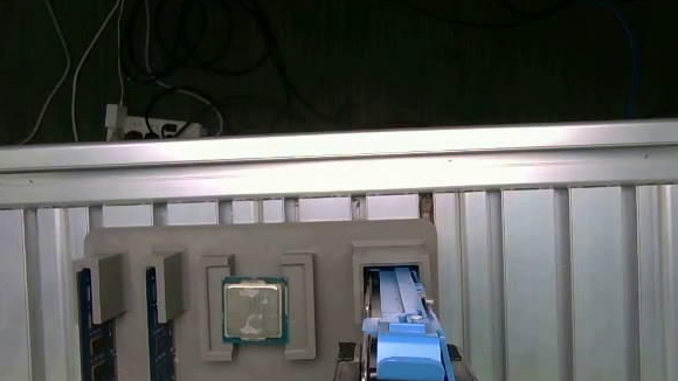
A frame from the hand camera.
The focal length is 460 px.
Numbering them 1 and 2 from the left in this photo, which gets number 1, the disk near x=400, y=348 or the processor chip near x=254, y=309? The processor chip
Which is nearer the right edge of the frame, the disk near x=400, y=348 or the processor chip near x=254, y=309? The disk
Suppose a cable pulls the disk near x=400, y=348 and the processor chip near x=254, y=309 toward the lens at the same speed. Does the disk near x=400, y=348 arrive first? Yes
